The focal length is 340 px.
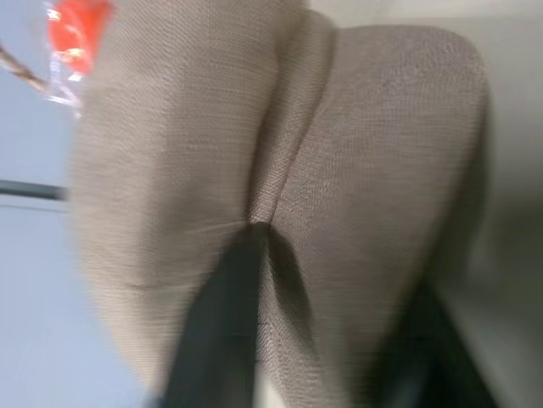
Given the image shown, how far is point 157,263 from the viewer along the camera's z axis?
87mm

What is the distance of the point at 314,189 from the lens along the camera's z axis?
92mm

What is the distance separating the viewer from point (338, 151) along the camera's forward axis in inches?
3.29
